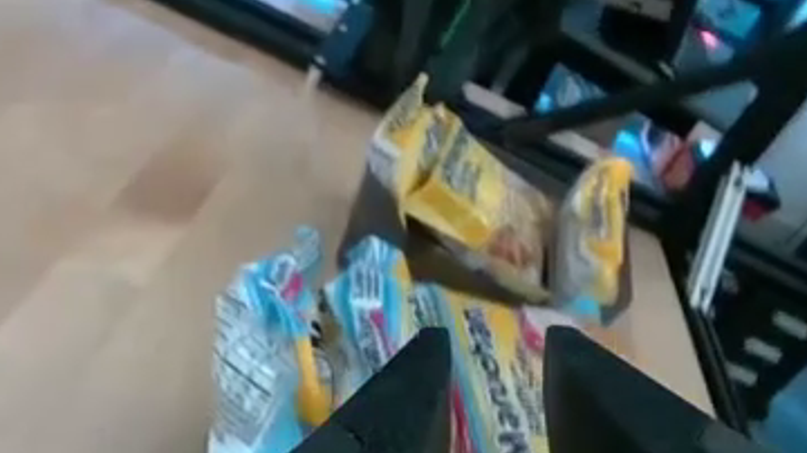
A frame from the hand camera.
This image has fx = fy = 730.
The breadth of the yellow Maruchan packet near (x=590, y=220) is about 4.5 cm.
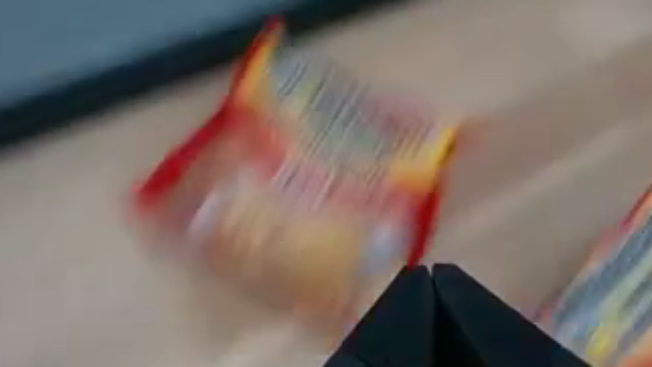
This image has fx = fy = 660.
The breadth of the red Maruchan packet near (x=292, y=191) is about 12.2 cm.
